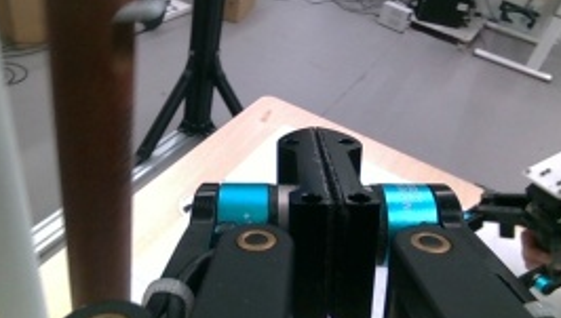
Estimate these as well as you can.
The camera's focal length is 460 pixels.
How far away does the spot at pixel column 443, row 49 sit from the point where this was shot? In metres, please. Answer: Roughly 3.03 m.
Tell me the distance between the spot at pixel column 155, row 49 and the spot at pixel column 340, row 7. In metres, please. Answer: Roughly 1.57 m.
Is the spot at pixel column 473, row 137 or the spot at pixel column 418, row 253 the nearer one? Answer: The spot at pixel column 418, row 253.
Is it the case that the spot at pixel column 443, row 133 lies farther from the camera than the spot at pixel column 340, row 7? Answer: No.
